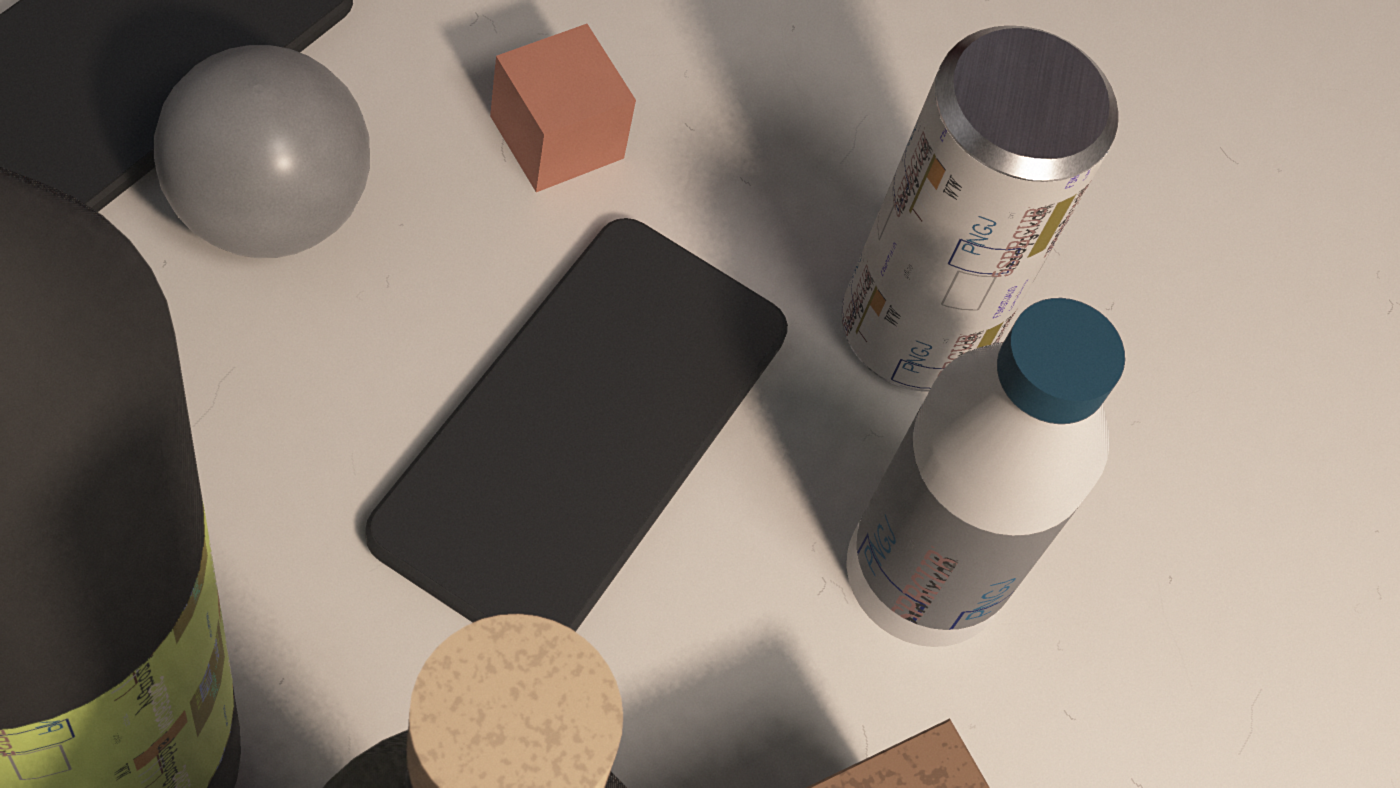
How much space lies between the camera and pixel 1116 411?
0.675 m

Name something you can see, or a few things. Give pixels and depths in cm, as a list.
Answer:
- ball [262,151]: 60.1 cm
- phone [578,432]: 63.2 cm

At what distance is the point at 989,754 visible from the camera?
61.1 centimetres

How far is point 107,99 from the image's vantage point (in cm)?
66.3

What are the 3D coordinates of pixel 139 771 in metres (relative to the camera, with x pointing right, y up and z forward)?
(-0.132, -0.089, 0.475)

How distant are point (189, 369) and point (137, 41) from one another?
0.403 ft

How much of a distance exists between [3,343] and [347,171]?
293mm

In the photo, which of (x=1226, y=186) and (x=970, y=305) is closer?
(x=970, y=305)

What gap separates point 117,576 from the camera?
0.384m

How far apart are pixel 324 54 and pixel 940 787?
33.9 cm

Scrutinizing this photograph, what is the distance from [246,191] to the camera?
0.603 meters

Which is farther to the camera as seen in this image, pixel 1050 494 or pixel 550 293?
pixel 550 293

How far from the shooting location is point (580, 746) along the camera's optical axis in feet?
0.922

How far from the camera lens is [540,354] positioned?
0.643 m

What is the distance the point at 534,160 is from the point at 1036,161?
0.622 ft

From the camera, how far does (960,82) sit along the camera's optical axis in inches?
22.01

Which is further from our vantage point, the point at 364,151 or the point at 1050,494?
the point at 364,151

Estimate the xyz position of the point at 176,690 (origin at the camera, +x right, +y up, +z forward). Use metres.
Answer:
(-0.119, -0.068, 0.458)
